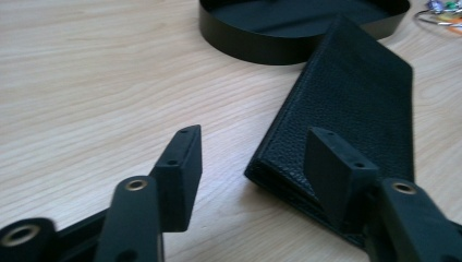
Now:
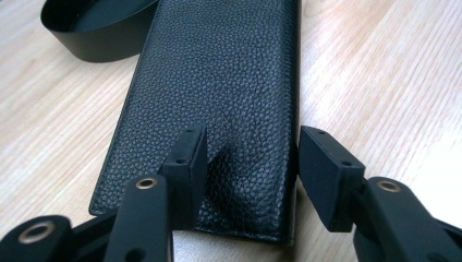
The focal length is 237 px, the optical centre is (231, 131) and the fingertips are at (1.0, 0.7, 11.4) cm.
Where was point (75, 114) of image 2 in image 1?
[204, 86]
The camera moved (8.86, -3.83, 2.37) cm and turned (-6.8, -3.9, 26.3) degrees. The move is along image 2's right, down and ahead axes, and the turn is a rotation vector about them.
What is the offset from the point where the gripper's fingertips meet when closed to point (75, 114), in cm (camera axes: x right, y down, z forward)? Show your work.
Same point in image 1: (204, 86)
Lens distortion: small
With the camera's turn undone = (204, 86) rotated by (6.8, 3.9, -26.3) degrees = (195, 71)
Parallax in x = 195 - 75 = 120 px
Pixels from centre = 195 - 231 = -36 px
Depth = (focal length * move right - pixels from centre * move ahead) / parallax = (237 * 8.86 - (-36) * 2.37) / 120 = (2099.82 - (-85.32)) / 120 = 2185.14 / 120 = 18.2 cm
Right of the camera = (x - centre x) * depth / focal length = (75 - 231) * 18.2 / 237 = -12.0 cm
Down from the camera = (y - centre y) * depth / focal length = (114 - 131) * 18.2 / 237 = -1.3 cm
Offset = (right, down, depth) - fingertips = (-12.0, -1.3, 18.2) - (1.0, 0.7, 11.4) = (-13.0, -2.0, 6.8) cm
Is that point where the fingertips would close? no
